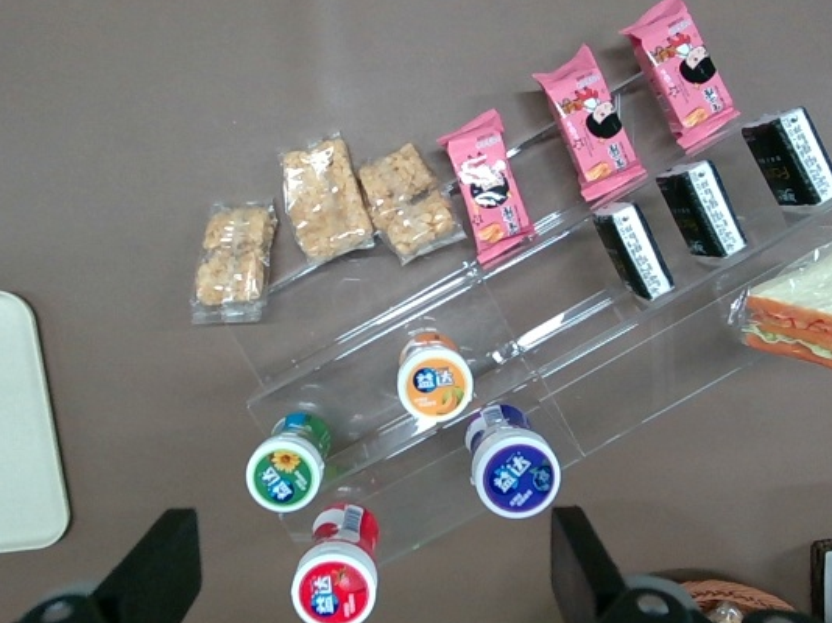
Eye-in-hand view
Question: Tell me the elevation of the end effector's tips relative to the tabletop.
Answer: The tips are 44.8 centimeters up.

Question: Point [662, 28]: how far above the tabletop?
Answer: It's 5.9 centimeters up.

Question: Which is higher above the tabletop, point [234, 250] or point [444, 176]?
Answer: Point [234, 250] is higher.

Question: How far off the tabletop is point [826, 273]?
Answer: Its height is 18.6 centimeters.

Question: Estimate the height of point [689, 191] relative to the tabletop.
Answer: Its height is 13.6 centimeters.

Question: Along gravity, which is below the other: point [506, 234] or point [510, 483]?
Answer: Point [506, 234] is lower.

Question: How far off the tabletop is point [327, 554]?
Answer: Its height is 22.7 centimeters.

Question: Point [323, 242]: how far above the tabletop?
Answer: Its height is 4.5 centimeters.

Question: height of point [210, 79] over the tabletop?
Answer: Its height is 0.0 centimeters.

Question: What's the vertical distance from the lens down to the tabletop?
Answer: It's 59.6 centimeters up.

